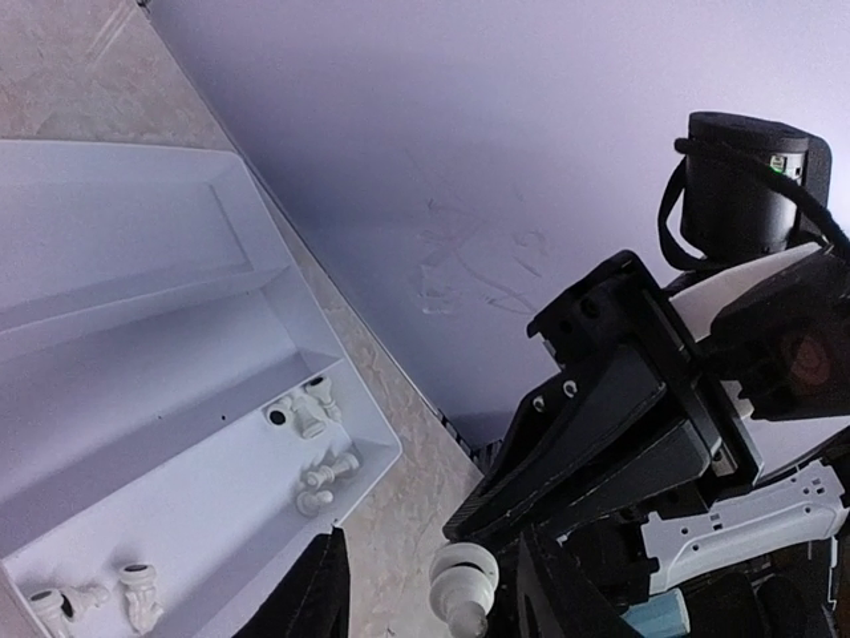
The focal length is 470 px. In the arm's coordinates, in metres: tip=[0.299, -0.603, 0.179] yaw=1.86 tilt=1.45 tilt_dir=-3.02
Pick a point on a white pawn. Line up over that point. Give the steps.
White pawn: pixel (311, 504)
Spot straight below the gripper: (146, 610)
Offset right in the image ≈ 0.081 m
Offset up in the image ≈ 0.101 m
Image right, in the arm's axes = (cos(yaw), sin(yaw)) = (cos(1.86), sin(1.86)) = (-0.285, 0.958)
Image up, in the arm's axes = (-sin(yaw), cos(yaw)) = (-0.958, -0.285)
Move = offset right × image right + offset up × image up = 0.081 × (-0.285, 0.958) + 0.101 × (-0.958, -0.285) = (-0.120, 0.049) m
Goal = tip + move = (0.299, -0.603) + (-0.120, 0.049) = (0.179, -0.554) m
Length of the move = √((-0.120)² + 0.049²) = 0.130 m
Already lined up (within 0.02 m)? 0.130 ≥ 0.02, so no
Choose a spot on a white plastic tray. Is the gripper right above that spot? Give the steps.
White plastic tray: pixel (142, 455)
Spot straight below the gripper: (146, 610)
Offset right in the image ≈ -0.026 m
Offset up in the image ≈ 0.074 m
Image right, in the arm's axes = (cos(yaw), sin(yaw)) = (cos(1.86), sin(1.86)) = (-0.285, 0.958)
Image up, in the arm's axes = (-sin(yaw), cos(yaw)) = (-0.958, -0.285)
Move = offset right × image right + offset up × image up = -0.026 × (-0.285, 0.958) + 0.074 × (-0.958, -0.285) = (-0.063, -0.046) m
Goal = tip + move = (0.299, -0.603) + (-0.063, -0.046) = (0.236, -0.649) m
Length of the move = √((-0.063)² + (-0.046)²) = 0.078 m
Lined up (within 0.02 m)? 0.078 ≥ 0.02, so no
